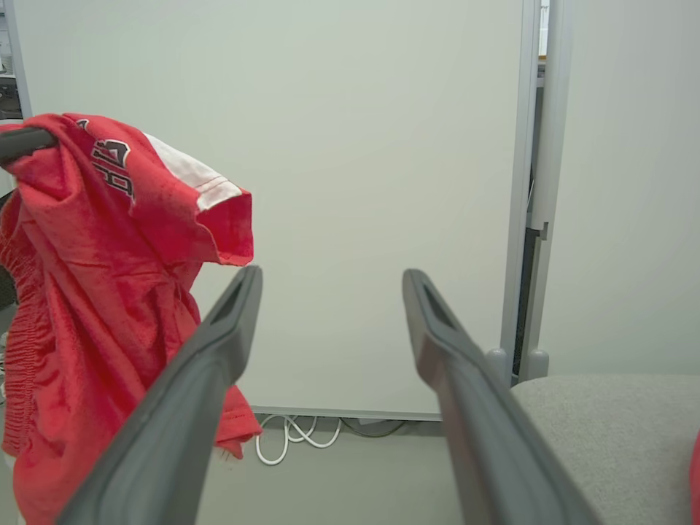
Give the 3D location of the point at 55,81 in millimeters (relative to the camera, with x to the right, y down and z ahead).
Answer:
(-595, -366, 672)

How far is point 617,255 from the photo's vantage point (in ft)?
2.19

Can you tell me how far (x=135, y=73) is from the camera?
655 mm

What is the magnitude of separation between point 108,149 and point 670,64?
0.80 meters

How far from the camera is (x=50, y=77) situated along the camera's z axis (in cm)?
67.0

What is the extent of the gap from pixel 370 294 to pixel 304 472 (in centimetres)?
40.3

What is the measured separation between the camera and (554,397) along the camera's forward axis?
17.07 inches

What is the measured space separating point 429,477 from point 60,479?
736mm

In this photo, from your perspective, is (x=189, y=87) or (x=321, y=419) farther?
(x=321, y=419)

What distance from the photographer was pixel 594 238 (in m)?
0.66

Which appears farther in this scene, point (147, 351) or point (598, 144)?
point (598, 144)

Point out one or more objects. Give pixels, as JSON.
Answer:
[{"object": "white cable", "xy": [291, 437]}]

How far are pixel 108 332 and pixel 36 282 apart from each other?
0.159ft

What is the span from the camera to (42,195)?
6.24 inches

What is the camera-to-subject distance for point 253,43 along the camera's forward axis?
0.62 meters

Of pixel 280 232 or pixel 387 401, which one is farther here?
pixel 387 401

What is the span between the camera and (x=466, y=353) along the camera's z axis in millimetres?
77

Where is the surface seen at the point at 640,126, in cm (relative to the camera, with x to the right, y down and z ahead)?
(48.8, -22.9, 60.3)
